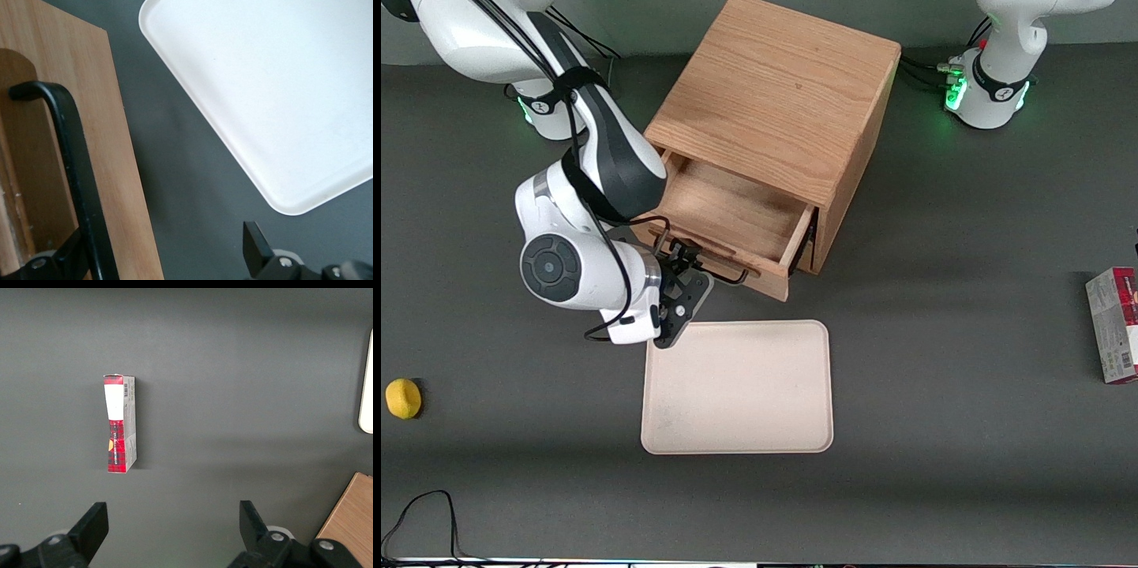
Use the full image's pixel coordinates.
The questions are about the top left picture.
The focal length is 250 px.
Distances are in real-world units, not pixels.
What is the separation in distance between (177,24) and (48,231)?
328mm

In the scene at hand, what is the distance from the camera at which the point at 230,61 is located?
349mm

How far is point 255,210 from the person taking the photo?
14.58 inches

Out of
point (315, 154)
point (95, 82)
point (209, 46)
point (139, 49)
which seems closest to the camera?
point (95, 82)

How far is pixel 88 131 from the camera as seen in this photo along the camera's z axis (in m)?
0.191

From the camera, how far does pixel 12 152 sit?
0.129m

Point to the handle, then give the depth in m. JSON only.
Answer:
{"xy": [77, 173], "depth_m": 0.117}

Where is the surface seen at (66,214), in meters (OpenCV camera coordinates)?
(-0.073, 0.046, 0.149)

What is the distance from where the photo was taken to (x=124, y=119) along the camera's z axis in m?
0.237

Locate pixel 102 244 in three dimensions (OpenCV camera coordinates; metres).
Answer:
(-0.041, 0.052, 0.122)

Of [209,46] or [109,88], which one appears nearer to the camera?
[109,88]

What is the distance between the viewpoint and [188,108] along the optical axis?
1.255 feet

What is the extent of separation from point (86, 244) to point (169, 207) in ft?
1.015

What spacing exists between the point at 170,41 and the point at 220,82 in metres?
0.101

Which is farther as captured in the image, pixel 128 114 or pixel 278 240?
pixel 128 114

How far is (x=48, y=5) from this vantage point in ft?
0.607

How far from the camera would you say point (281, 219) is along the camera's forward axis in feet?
1.178

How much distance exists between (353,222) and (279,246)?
0.106 meters
